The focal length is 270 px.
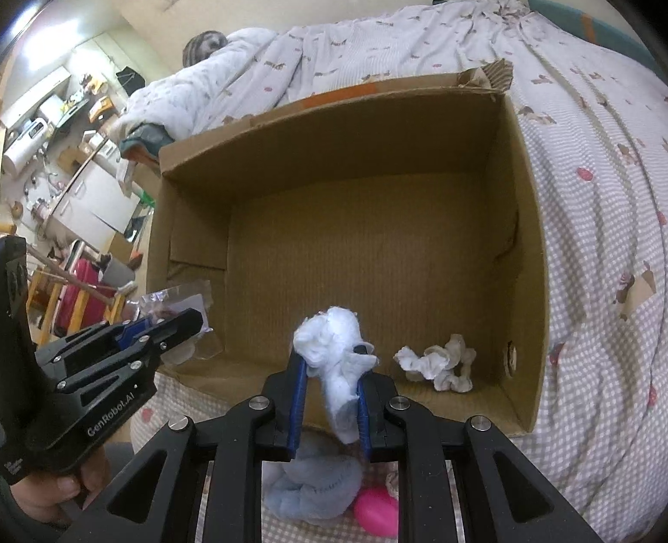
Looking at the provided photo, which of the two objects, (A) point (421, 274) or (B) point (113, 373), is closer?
(B) point (113, 373)

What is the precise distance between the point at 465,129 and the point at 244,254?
24.2 centimetres

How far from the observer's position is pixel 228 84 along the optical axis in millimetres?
596

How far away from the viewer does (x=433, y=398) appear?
149 millimetres

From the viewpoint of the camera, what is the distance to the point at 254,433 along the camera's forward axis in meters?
0.063

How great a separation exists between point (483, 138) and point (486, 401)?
175 millimetres

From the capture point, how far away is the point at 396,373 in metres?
0.196

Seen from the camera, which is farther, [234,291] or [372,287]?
[234,291]

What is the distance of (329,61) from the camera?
24.14 inches

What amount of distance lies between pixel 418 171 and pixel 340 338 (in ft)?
0.559

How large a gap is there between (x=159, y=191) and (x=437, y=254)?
25.5cm

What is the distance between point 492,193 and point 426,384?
153 millimetres

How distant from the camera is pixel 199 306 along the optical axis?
6.98 inches

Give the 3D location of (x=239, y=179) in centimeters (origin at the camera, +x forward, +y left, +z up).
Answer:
(23.3, 9.0, 8.9)

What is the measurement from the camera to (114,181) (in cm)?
183.9

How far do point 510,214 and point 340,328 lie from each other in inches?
4.95

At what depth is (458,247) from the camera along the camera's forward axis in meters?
0.199

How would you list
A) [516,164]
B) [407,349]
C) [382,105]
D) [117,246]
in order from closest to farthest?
[516,164] → [382,105] → [407,349] → [117,246]

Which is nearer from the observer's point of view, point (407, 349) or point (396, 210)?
point (407, 349)

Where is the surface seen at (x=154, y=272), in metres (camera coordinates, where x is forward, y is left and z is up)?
(0.197, 0.160, 0.002)

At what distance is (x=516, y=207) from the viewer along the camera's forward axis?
123mm

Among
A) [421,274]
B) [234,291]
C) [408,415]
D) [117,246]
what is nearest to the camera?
[408,415]

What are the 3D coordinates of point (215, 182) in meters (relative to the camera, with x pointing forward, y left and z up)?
(0.232, 0.116, 0.089)
